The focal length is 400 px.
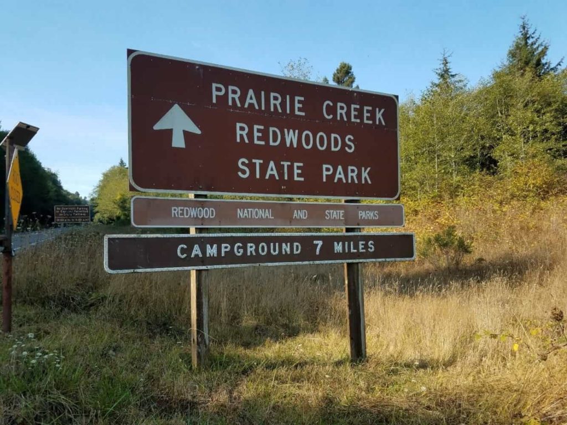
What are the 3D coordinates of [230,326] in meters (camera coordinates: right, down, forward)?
(-0.69, 1.47, 5.14)

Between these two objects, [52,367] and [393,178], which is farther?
[393,178]

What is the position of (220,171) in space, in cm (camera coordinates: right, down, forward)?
(-58, -38, 365)

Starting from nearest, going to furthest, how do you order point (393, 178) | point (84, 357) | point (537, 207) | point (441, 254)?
point (84, 357) → point (393, 178) → point (441, 254) → point (537, 207)

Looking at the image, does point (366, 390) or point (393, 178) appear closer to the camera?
point (366, 390)

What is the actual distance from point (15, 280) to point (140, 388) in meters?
4.18

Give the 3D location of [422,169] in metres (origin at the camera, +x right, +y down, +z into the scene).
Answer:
(7.00, -2.16, 20.02)

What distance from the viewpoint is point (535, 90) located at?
22.1m

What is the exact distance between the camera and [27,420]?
8.06 feet

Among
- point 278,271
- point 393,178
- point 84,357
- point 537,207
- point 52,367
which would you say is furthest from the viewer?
point 537,207

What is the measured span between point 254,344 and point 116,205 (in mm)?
52363

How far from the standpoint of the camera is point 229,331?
16.2 feet

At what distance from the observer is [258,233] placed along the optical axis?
371 centimetres

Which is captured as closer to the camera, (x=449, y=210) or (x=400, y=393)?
(x=400, y=393)

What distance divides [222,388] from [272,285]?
3.38 metres

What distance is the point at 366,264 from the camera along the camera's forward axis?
10203 mm

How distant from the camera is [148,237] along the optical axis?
3188 mm

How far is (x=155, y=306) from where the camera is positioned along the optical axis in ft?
18.0

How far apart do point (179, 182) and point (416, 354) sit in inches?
116

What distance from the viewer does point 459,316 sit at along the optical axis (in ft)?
16.4

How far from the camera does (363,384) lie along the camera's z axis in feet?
11.0

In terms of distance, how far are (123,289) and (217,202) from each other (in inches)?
115

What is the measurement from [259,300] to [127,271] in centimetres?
307
